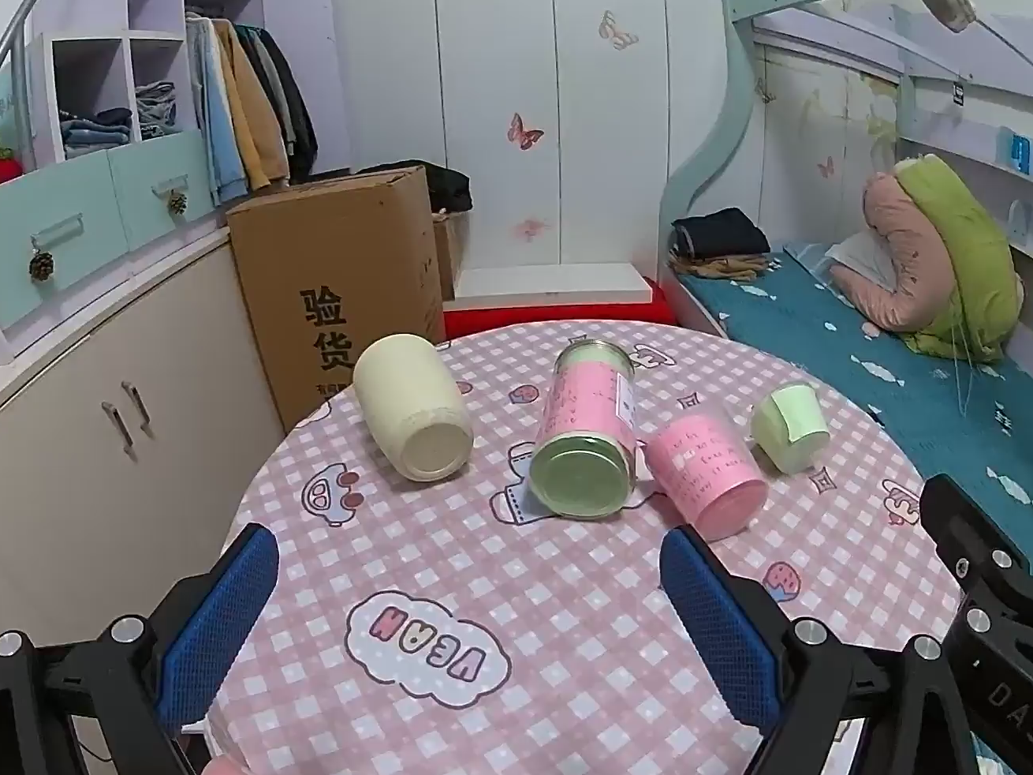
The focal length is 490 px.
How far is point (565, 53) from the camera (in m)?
1.313
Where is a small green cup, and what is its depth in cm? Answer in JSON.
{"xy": [790, 428], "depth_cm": 28.9}
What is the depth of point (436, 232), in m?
1.364
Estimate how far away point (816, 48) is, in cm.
109.7
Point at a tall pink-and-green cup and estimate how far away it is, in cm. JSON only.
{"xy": [587, 432], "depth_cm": 28.1}
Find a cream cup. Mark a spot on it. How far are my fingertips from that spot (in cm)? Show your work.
Where the fingertips would meet: at (468, 520), depth: about 13.1 cm
Cream cup: at (412, 417), depth: about 32.2 cm
Forward = object depth - fingertip depth = 32.2 - 13.1 = 19.1 cm
Right of the fingertips: about -3.7 cm
Down from the fingertips: about -1.9 cm
Straight-line distance = sqrt(forward^2 + right^2 + down^2) = sqrt(19.1^2 + (-3.7)^2 + (-1.9)^2) = 19.5 cm
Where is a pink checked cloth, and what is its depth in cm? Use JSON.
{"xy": [468, 595], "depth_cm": 26.7}
